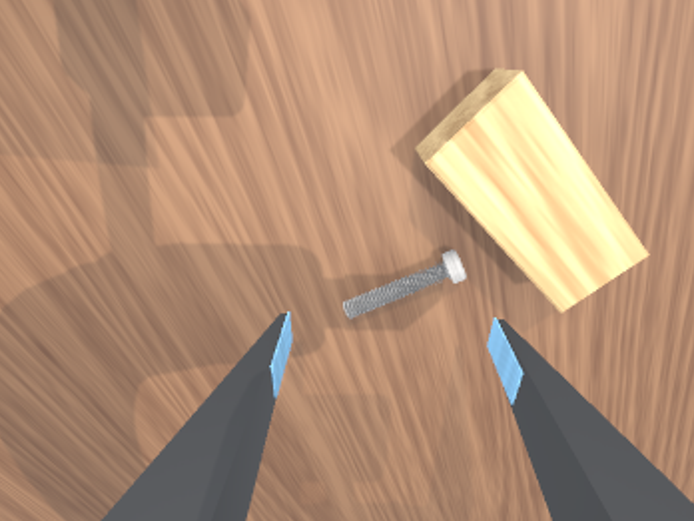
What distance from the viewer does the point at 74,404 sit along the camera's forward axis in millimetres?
192

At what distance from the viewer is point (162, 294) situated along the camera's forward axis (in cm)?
16.0

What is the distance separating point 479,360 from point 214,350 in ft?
0.406

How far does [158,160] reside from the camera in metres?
0.134

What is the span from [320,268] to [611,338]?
0.137 meters

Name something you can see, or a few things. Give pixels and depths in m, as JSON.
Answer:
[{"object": "block", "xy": [531, 188], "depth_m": 0.110}, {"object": "bolt", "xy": [407, 286], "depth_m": 0.144}]

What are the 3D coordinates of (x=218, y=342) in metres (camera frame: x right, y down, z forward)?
(-0.057, 0.038, 0.171)

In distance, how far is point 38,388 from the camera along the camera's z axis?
0.187 metres

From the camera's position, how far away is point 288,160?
0.133 m

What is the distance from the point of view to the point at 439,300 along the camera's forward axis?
0.157 metres

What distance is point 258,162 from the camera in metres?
0.133

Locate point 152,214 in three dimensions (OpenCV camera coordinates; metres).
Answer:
(-0.071, -0.016, 0.143)

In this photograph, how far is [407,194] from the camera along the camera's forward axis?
137 mm
